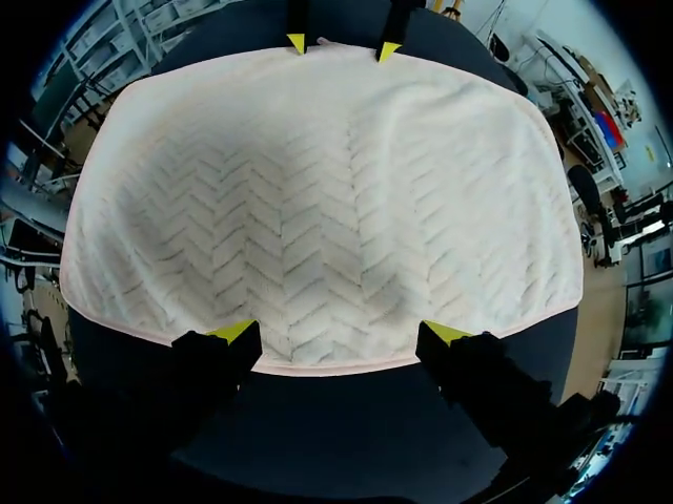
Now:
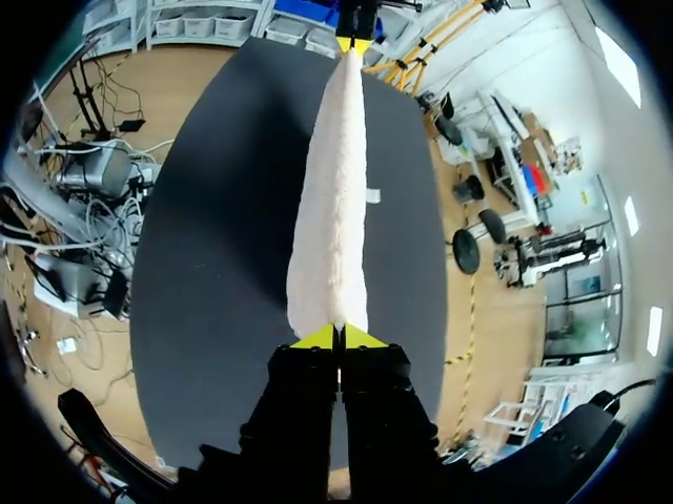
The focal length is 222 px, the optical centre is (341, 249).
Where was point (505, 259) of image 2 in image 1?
[591, 233]
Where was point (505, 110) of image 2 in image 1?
[558, 52]
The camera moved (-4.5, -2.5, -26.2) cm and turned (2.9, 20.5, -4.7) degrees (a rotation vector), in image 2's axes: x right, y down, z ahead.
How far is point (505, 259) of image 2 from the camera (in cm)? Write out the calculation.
In image 1: (591, 233)
Lens distortion: too large to triangulate
Estimated depth ~ 198.2 cm
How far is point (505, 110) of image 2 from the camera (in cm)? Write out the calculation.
In image 1: (558, 52)
Lens distortion: too large to triangulate
Estimated depth ~ 135.8 cm
